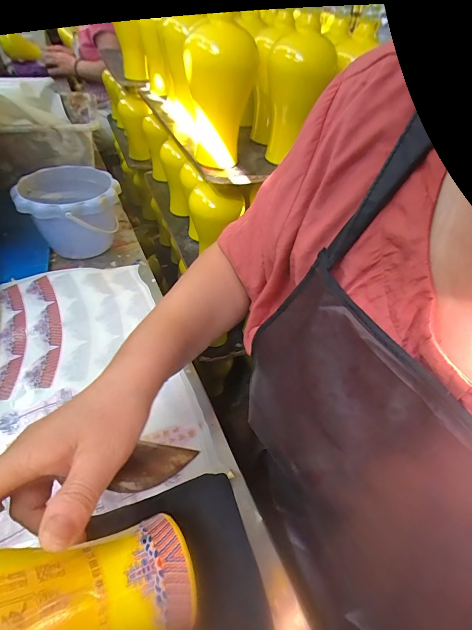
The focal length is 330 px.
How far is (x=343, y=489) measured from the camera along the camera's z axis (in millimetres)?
214

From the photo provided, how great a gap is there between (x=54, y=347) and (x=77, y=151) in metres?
0.519

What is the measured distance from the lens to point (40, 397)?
386 mm

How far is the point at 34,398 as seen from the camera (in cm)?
38.5

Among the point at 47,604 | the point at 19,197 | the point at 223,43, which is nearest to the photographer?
the point at 47,604

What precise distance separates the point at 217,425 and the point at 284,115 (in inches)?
18.68

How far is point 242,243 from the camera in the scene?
1.134ft

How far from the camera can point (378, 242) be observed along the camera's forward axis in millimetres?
211

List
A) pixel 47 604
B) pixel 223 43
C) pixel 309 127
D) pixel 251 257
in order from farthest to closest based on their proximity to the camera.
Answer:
pixel 223 43 > pixel 251 257 > pixel 309 127 > pixel 47 604

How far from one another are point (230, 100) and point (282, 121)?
0.112 m

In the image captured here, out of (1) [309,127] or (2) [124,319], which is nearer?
(1) [309,127]

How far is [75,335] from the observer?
0.458 meters

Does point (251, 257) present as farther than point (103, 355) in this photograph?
No

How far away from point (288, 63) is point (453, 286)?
455 mm

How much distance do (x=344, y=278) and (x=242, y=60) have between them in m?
0.381

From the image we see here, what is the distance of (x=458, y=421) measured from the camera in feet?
0.550

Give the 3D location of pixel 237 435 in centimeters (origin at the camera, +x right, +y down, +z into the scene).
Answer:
(0.1, 14.7, 40.3)

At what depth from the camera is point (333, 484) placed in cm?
22.0

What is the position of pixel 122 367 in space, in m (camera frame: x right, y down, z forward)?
(-0.085, 0.039, 0.247)

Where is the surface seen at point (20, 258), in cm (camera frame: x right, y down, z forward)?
(-39.4, -10.4, 60.5)

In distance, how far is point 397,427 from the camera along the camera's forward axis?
7.48 inches

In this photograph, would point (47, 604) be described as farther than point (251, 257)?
No

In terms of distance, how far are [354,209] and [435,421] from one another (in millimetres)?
140
